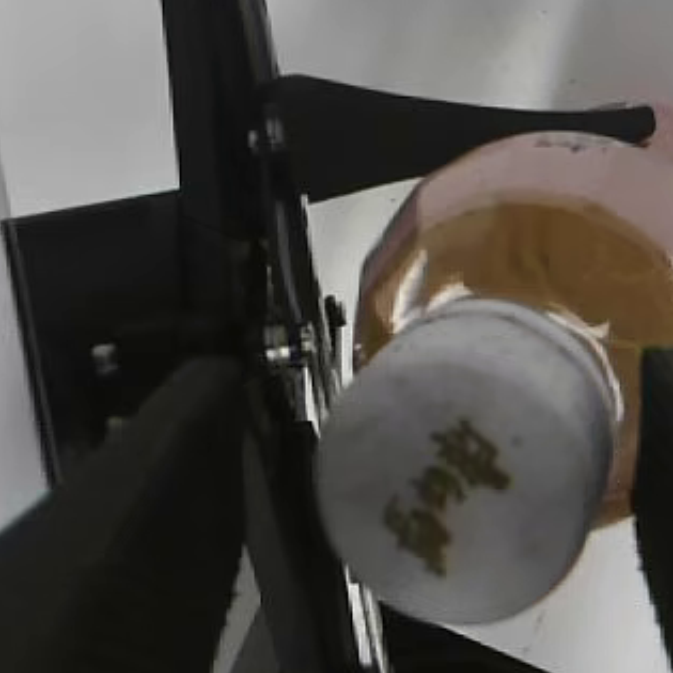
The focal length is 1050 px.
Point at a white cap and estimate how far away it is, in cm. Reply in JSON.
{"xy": [468, 443], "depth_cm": 10.6}
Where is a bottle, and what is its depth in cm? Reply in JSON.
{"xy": [554, 255], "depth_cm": 14.5}
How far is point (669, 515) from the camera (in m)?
0.105
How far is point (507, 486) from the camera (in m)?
0.106
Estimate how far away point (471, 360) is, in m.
0.108
